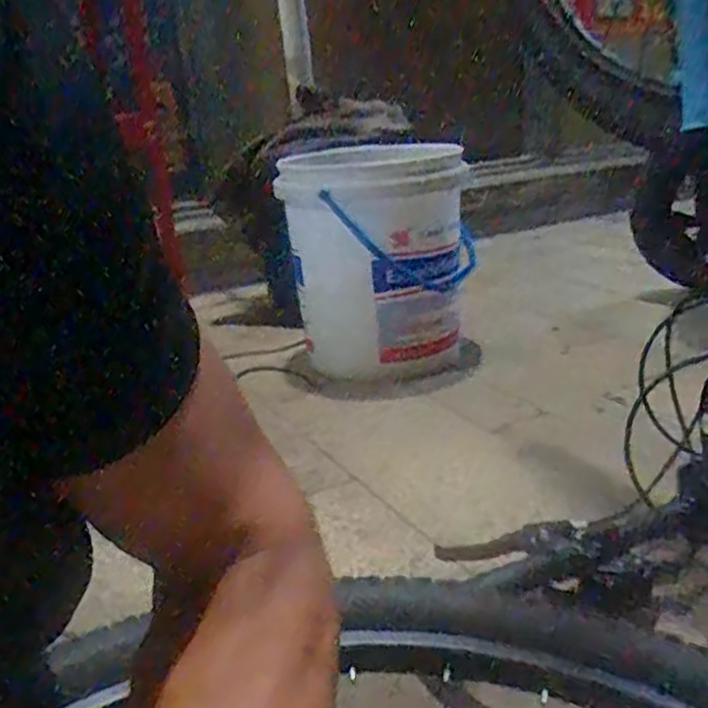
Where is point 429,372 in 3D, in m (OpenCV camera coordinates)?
(0.114, 0.028, 1.154)

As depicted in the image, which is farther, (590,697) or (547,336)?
(547,336)

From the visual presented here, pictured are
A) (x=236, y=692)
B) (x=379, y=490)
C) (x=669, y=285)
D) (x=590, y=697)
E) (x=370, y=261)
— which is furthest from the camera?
(x=669, y=285)

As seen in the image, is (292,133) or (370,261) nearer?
(370,261)

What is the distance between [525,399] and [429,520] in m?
0.34

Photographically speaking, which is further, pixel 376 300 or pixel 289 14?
pixel 289 14

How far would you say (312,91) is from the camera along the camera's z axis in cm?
139.1

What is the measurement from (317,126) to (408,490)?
2.559 feet

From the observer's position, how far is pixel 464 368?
3.769 ft

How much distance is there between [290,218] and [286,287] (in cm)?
12.2

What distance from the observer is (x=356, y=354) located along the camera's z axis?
1.17 metres

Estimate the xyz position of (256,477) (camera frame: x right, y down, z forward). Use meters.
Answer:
(-0.042, 0.053, 0.324)

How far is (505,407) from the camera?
1.07 metres

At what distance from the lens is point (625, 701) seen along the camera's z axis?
1.356ft

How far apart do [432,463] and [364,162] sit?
0.52 m

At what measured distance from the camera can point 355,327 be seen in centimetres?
114.8

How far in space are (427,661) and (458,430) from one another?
52.5 cm

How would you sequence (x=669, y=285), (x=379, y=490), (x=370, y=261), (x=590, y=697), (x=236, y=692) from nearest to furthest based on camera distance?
(x=236, y=692) < (x=590, y=697) < (x=379, y=490) < (x=370, y=261) < (x=669, y=285)

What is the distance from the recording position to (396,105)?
4.802 ft

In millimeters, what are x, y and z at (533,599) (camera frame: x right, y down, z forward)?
(119, 162, 499)

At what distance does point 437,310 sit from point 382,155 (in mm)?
256

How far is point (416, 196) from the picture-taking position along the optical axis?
1.08 meters

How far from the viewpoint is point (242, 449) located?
0.33 m
